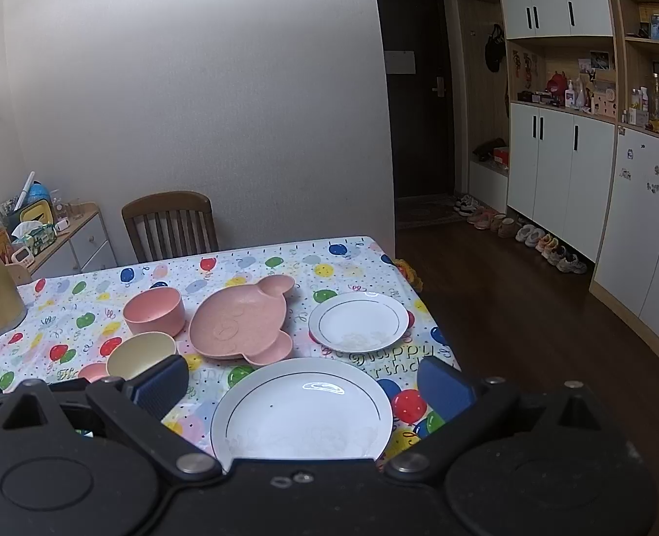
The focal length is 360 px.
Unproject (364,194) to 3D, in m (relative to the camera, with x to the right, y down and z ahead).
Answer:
(0.148, -0.310, 1.518)

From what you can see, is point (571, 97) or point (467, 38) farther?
point (467, 38)

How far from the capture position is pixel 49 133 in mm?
1134

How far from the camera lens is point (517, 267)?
2081mm

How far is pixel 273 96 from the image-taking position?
1.281 m

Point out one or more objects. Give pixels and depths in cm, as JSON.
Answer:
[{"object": "small white plate", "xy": [359, 322], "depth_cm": 57.0}, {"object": "large white plate", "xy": [303, 410], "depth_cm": 42.0}]

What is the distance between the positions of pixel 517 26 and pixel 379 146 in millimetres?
1560

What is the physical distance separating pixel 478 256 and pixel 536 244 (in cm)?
47.3

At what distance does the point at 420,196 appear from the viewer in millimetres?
3220

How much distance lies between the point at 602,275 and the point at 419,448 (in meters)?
2.198

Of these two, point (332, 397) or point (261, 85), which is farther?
point (261, 85)

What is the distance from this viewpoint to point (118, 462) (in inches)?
1.90

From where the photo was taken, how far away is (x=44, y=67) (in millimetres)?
1002

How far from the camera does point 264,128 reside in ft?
4.375

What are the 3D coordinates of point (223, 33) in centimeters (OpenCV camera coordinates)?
(-38.3, -89.2, 113.1)

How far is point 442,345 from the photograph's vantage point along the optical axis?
503 millimetres

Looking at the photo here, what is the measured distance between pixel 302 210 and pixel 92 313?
1.003 meters

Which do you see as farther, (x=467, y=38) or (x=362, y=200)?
(x=467, y=38)
